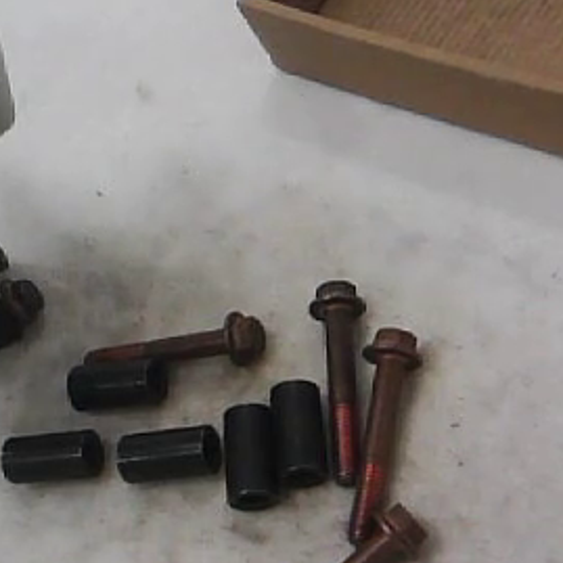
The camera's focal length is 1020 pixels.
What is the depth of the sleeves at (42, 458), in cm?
37.3
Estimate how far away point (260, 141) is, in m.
0.42
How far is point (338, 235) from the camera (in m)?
0.39
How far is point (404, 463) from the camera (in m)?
0.34
